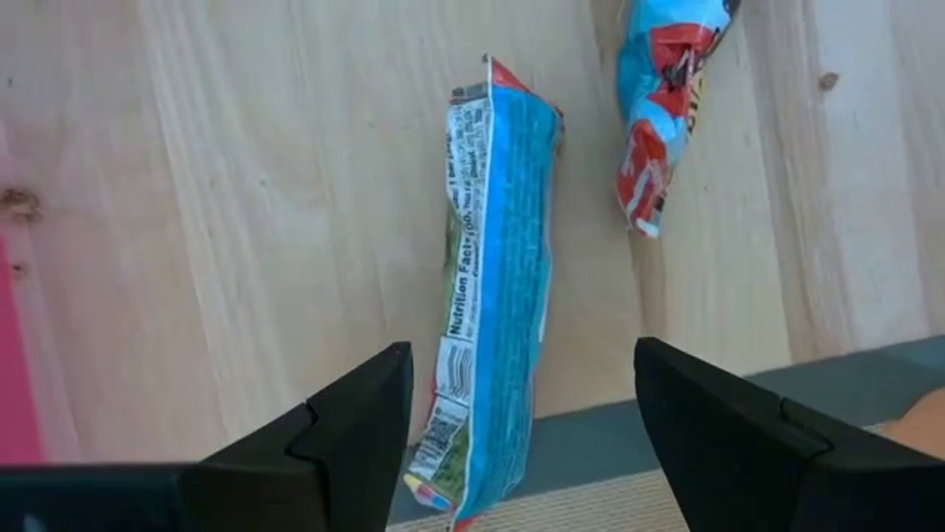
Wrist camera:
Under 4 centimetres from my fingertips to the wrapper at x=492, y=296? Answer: Yes.
